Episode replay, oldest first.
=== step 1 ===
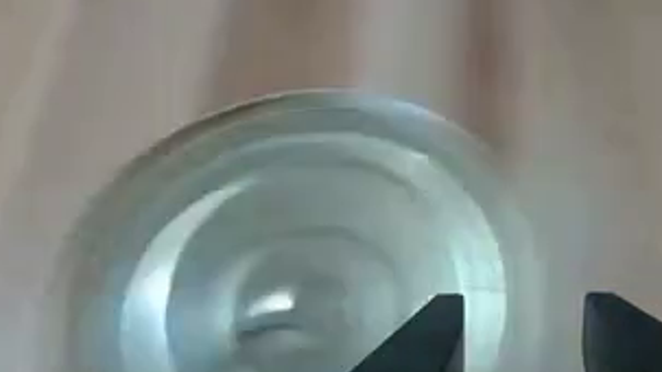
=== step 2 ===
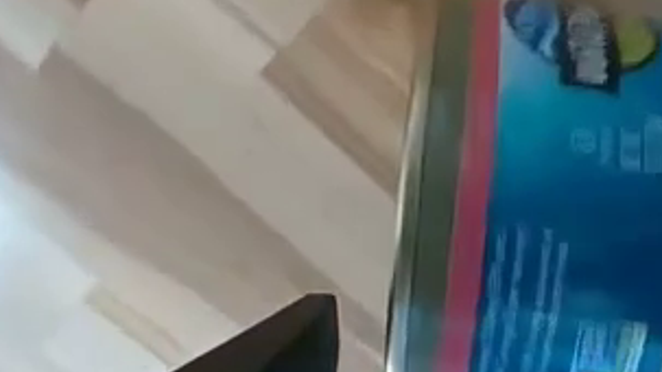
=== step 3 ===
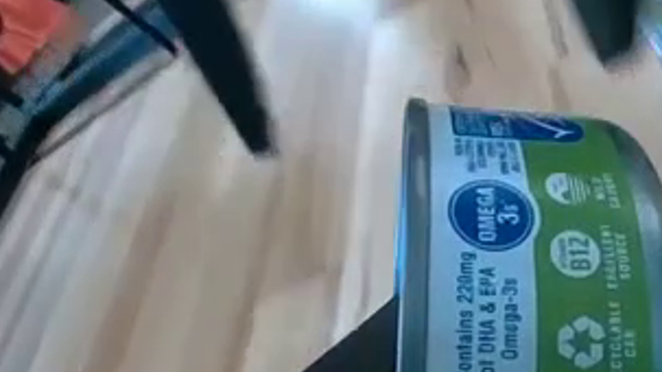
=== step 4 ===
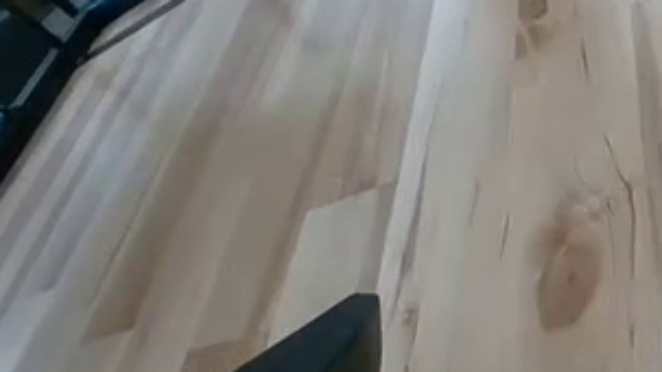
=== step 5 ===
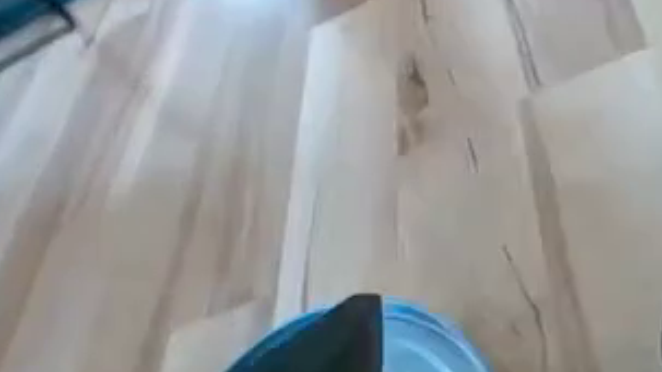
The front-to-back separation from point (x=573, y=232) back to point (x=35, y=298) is 13.9 centimetres.
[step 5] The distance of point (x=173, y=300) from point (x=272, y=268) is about 4.2 centimetres.
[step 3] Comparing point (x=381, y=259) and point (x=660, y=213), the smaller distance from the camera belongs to point (x=660, y=213).
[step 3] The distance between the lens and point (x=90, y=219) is 47.8 centimetres.
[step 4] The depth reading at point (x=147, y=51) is 55.4 centimetres.
